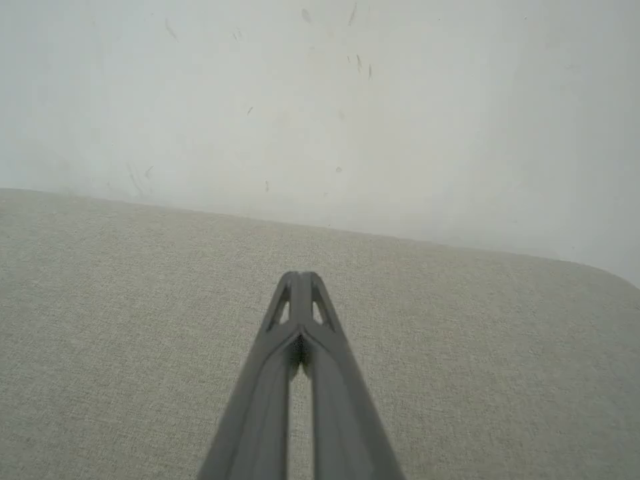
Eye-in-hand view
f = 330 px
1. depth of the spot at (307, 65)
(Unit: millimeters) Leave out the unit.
471
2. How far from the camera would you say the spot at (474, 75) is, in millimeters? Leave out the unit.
457
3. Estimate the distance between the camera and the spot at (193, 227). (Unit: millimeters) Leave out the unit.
427
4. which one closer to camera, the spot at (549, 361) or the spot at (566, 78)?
spot at (549, 361)
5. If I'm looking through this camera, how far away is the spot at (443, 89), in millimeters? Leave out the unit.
472
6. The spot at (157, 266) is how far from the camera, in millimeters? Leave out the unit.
337
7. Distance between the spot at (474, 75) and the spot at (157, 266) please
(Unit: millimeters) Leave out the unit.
475
